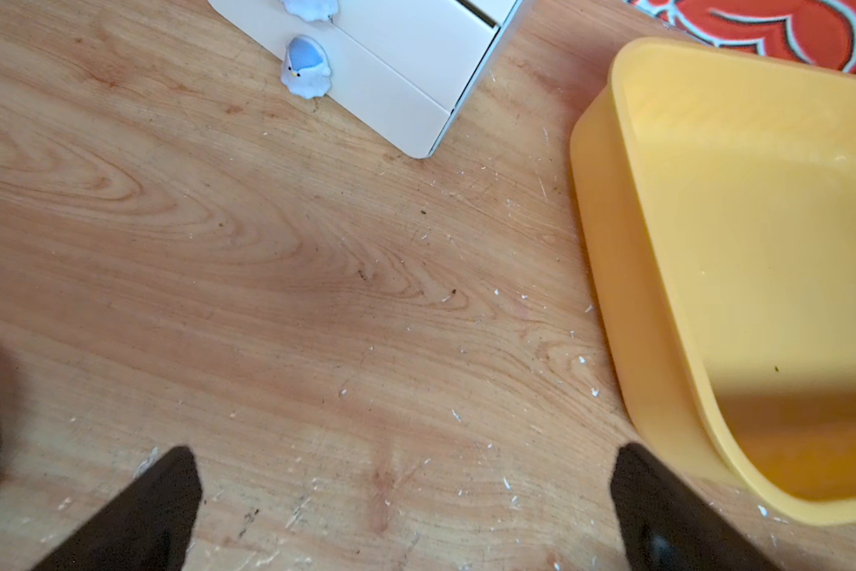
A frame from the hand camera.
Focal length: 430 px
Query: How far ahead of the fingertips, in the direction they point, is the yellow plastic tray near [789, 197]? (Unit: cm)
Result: about 24.7 cm
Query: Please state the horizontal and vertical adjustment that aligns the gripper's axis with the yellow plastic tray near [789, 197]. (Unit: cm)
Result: 30.8 cm to the right, then 4.4 cm down
